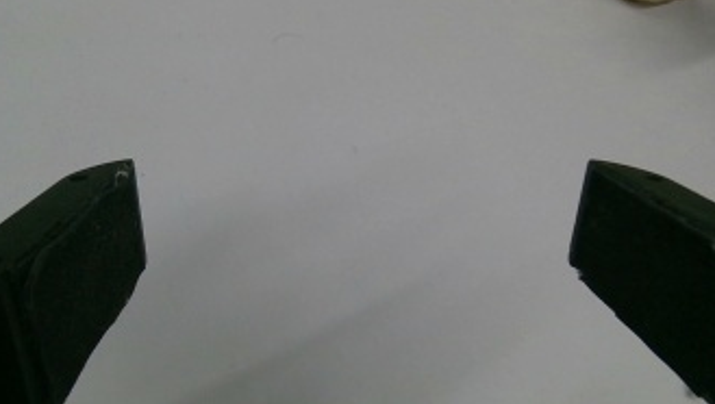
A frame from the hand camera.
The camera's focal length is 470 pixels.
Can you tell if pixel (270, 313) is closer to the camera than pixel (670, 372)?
Yes.
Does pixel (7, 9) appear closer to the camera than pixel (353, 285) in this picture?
No.
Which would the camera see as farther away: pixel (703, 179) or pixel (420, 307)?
My answer is pixel (703, 179).
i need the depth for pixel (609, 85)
Depth: 281 millimetres.
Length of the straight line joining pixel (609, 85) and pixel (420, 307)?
Roughly 192 millimetres.
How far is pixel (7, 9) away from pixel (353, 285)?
They're about 207 millimetres apart.
